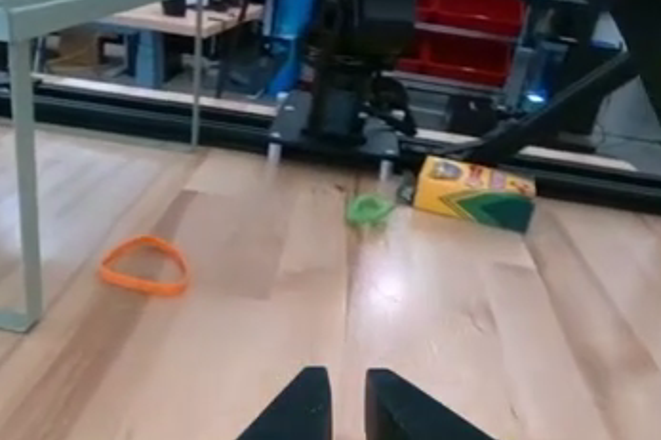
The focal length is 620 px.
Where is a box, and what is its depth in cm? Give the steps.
Pixel: (465, 191)
Edges: (417, 180), (532, 206)
Size in pixels = sqrt((532 - 417)^2 + (206 - 180)^2) = 118 px
True size: about 9.5 cm
Depth = focal length * true size / size in pixels = 620 * 9.5 / 118 = 49.9 cm
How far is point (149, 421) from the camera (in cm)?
26.9
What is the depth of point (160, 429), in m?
0.266
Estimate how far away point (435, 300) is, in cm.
39.3
